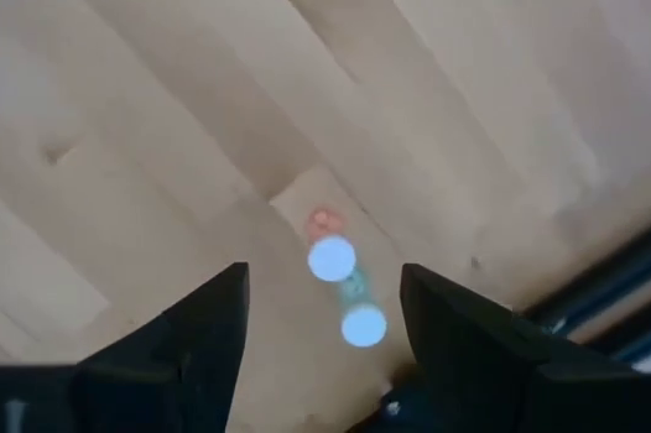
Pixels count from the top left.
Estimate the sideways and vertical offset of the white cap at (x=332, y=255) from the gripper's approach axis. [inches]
0.4 inches right, 2.0 inches down.
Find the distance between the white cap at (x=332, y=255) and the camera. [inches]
8.9 inches.
